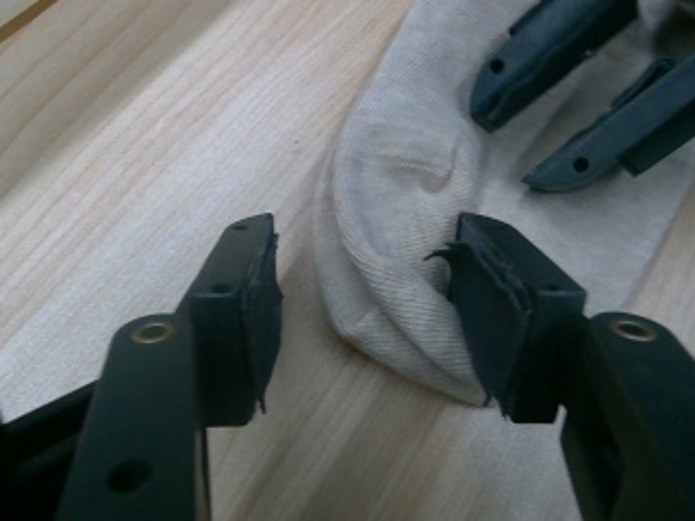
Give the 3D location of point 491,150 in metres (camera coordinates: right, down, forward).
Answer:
(0.034, -0.026, 0.114)

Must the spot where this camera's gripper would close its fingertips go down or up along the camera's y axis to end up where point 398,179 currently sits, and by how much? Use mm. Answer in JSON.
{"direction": "up", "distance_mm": 19}

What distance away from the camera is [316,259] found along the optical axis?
0.108 m

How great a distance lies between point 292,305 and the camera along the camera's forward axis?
0.109m

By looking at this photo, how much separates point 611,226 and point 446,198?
0.177 ft

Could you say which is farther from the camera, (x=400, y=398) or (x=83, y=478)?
(x=400, y=398)

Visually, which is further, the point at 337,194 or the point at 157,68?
the point at 157,68

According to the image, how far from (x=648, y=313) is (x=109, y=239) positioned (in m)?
0.131

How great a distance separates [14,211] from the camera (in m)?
0.112

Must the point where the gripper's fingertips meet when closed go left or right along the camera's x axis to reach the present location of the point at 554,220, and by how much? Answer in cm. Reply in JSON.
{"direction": "right", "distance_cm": 4.5}

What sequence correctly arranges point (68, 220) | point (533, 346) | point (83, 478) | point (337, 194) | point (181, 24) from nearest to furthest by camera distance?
point (83, 478) < point (533, 346) < point (337, 194) < point (68, 220) < point (181, 24)

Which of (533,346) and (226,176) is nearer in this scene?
(533,346)

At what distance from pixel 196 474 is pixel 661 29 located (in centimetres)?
16.5

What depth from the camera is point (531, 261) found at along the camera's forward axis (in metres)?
0.075

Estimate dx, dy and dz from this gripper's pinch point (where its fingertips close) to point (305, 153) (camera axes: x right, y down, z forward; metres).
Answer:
(-0.018, -0.031, 0.013)

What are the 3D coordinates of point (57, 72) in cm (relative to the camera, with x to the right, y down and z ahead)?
(-8.1, -5.2, 12.8)

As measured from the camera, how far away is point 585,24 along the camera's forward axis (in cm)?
10.6

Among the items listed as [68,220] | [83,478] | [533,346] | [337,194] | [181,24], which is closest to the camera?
[83,478]

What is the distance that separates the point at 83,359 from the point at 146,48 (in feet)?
0.293

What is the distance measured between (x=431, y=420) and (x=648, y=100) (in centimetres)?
8.1

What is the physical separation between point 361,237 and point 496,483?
0.193 ft

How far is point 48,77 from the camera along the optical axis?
12.7 centimetres

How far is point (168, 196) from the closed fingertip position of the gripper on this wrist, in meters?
0.055

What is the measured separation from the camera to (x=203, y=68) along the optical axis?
13.3 centimetres

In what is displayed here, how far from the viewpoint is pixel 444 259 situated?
0.095m

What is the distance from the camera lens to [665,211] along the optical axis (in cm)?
12.7

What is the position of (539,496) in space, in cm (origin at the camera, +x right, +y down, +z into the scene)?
(4.0, 4.9, 9.8)
